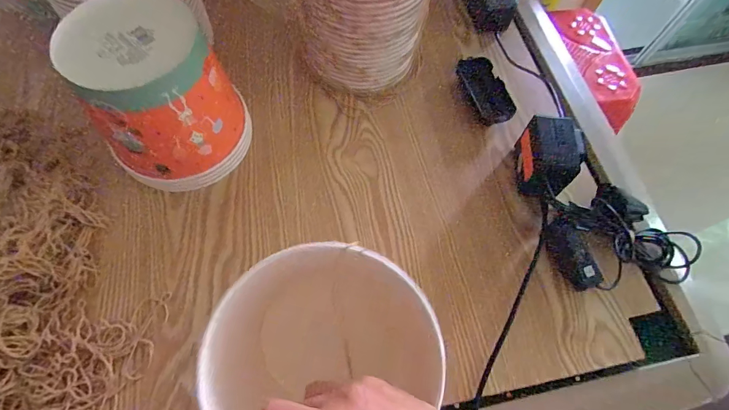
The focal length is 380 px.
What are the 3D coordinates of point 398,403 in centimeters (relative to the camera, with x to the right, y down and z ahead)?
(2.1, 12.3, 23.7)

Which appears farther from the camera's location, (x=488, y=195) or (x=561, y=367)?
(x=488, y=195)

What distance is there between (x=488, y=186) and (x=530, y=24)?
1.162ft

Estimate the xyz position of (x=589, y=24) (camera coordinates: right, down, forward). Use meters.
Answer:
(0.538, -0.431, 0.917)

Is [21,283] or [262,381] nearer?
[262,381]

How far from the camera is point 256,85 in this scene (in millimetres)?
529

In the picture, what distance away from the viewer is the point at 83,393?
14.00 inches

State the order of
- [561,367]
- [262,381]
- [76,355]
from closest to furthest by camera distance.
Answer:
[262,381] → [76,355] → [561,367]

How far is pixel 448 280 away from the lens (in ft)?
1.432

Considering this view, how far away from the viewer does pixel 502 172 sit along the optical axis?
494 millimetres

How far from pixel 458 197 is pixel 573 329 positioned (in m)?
0.193

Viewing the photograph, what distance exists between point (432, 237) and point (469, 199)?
7.2 cm

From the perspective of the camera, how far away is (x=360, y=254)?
271mm

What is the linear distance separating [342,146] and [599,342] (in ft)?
1.214

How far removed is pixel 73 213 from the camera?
1.347ft

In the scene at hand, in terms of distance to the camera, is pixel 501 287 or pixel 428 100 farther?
pixel 428 100

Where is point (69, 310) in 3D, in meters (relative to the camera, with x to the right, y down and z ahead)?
(-0.294, 0.105, 0.382)

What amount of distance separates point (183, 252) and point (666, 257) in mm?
555

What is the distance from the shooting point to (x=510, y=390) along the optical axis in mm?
391

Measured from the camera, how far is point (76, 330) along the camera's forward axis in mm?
373

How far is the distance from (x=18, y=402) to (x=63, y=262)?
0.129 m

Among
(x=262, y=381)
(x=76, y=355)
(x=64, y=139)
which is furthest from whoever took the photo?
(x=64, y=139)

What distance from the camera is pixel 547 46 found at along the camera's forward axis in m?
0.627
